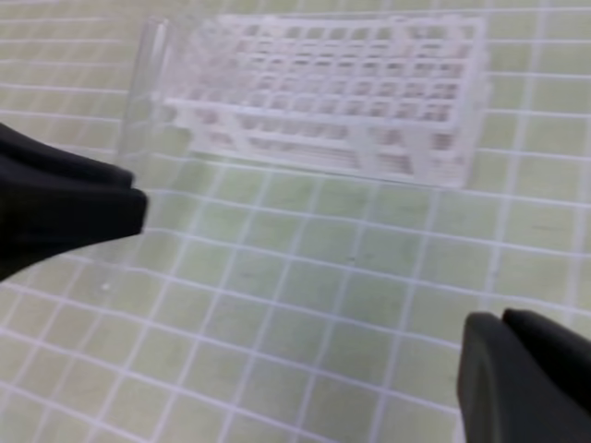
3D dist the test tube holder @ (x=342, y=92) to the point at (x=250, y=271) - 15.2 cm
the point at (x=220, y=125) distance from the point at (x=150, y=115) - 13.8 cm
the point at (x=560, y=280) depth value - 35.9 cm
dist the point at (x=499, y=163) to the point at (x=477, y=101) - 4.9 cm
